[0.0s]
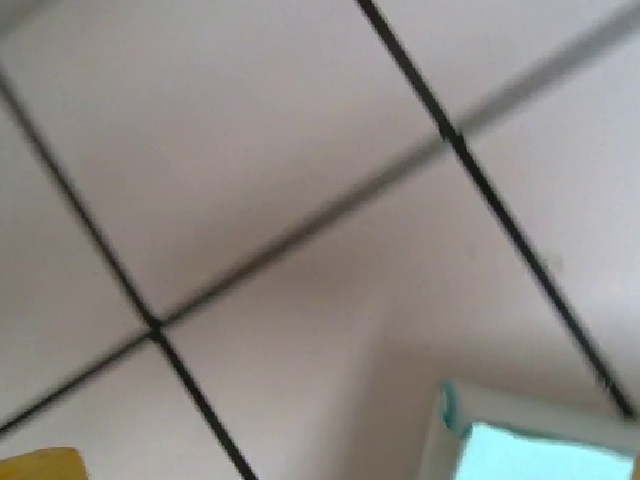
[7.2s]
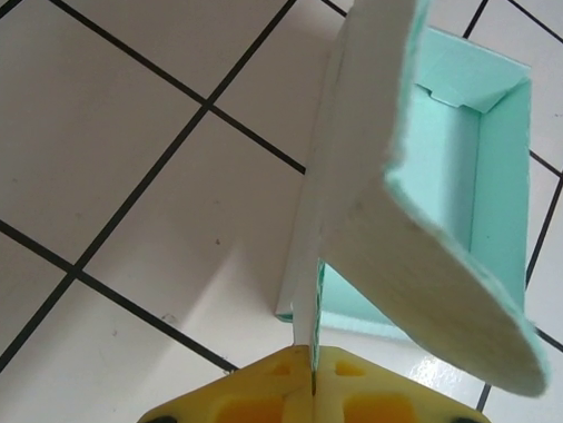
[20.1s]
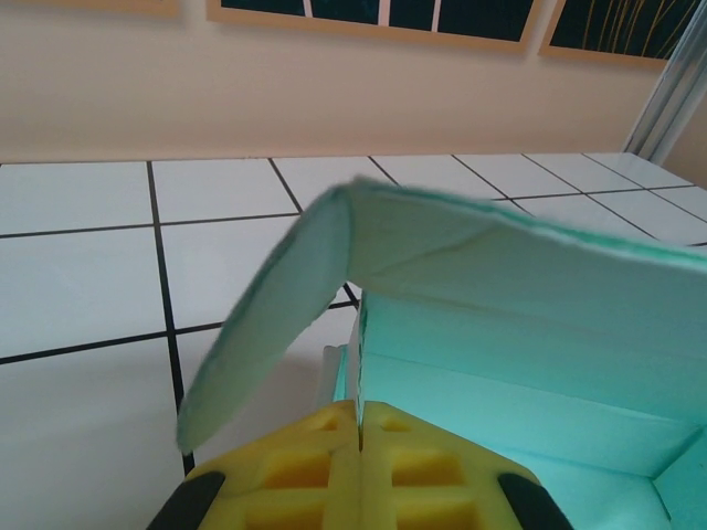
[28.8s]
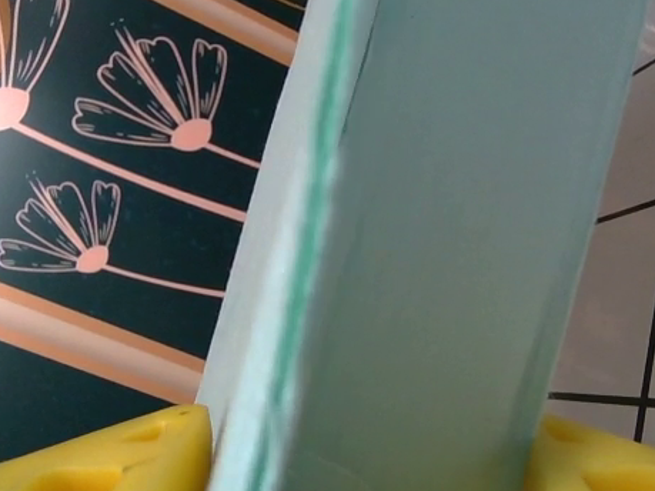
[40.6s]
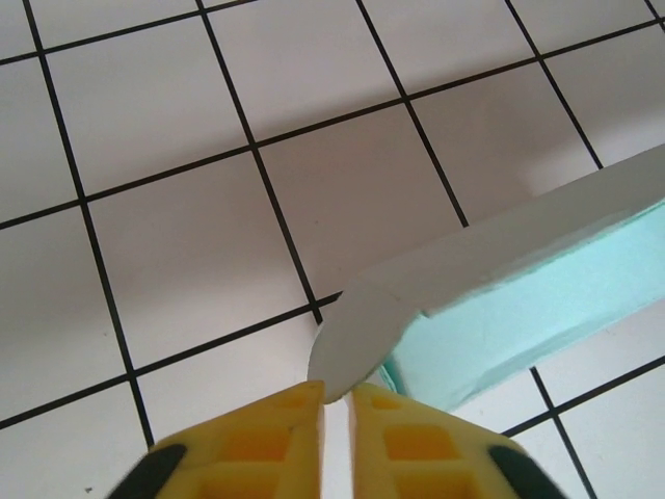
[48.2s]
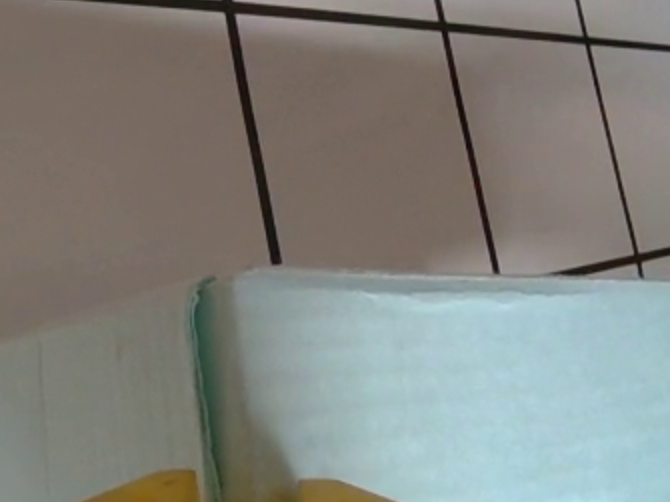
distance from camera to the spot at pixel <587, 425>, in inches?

It's roughly 5.3 inches from the lens.

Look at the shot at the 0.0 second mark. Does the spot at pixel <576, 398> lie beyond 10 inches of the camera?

no

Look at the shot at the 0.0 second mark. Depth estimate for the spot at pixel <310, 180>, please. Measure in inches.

I'd estimate 6.2 inches.

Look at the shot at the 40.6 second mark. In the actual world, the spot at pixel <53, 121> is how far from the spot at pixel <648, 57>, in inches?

Looks like 15.2 inches.

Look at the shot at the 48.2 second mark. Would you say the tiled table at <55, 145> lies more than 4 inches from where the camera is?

yes

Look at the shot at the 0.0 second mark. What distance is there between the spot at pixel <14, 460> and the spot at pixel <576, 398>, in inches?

roughly 5.2 inches

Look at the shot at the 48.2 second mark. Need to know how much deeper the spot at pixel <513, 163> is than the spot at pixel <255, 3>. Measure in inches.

My estimate is 3.0 inches.

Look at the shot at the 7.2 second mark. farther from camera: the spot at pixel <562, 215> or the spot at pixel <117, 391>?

It's the spot at pixel <562, 215>.

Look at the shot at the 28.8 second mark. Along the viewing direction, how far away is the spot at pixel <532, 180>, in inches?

The depth is 2.9 inches.

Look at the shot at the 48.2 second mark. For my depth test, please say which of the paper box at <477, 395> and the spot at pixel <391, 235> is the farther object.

The spot at pixel <391, 235> is further.

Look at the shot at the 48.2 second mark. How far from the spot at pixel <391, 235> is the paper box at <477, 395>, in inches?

approx 5.9 inches

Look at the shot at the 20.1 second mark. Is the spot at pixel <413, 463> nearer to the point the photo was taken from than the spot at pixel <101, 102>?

yes

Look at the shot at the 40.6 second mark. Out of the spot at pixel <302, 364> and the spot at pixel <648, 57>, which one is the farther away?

The spot at pixel <648, 57> is further.

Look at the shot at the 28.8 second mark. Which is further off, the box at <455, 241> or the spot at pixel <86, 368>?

It's the spot at pixel <86, 368>.

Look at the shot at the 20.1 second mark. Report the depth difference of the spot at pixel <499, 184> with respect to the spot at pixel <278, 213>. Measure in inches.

The gap is 4.2 inches.

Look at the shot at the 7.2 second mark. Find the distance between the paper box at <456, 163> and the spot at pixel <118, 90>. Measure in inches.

Approximately 7.3 inches.

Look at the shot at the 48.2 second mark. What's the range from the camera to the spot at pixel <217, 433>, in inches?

Estimated at 3.6 inches.

